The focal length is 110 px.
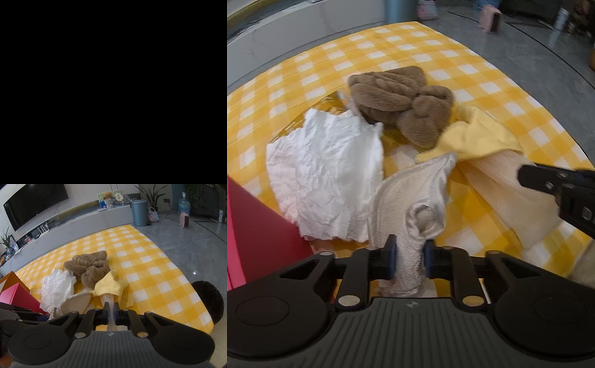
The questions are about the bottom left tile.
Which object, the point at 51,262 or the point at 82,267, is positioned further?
the point at 51,262

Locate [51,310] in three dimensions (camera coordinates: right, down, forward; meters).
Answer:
(-0.141, 0.072, 0.209)

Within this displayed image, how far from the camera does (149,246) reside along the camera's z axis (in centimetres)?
33.4

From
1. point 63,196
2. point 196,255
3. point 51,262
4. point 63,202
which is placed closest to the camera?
point 51,262

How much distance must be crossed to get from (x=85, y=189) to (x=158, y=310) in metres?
1.850

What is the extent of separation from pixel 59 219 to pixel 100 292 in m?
1.873

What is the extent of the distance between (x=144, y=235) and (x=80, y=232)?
54.27 inches

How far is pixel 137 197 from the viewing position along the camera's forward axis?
4.626 ft

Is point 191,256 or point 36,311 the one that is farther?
point 191,256

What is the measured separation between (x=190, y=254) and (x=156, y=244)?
384mm

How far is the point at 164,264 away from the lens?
10.49 inches

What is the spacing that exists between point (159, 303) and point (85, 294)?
148mm

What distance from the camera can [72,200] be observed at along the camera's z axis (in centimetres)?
126.0

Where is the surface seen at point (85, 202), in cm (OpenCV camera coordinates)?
(-43.8, -124.7, 134.9)

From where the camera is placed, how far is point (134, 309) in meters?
0.207

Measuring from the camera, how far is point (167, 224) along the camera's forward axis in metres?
1.337

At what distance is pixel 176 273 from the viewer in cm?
23.9

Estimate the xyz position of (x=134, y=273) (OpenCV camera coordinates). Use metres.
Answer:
(0.057, -0.014, 0.267)

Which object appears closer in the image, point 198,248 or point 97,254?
point 97,254

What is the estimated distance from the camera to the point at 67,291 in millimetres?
236

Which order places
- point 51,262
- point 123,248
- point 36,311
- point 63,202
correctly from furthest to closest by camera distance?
point 63,202
point 51,262
point 123,248
point 36,311

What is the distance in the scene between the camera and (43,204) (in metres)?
1.080

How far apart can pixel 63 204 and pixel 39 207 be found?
1.328 ft
